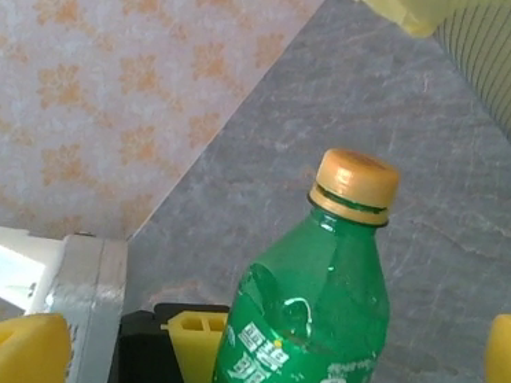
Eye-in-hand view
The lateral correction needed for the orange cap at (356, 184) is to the right.
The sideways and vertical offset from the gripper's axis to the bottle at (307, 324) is 1.0 cm to the right and 7.0 cm down.
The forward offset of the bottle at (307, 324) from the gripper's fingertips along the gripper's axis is 7.3 cm.
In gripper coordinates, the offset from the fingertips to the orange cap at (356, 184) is 2.8 cm to the right, 2.8 cm down and 9.9 cm forward.
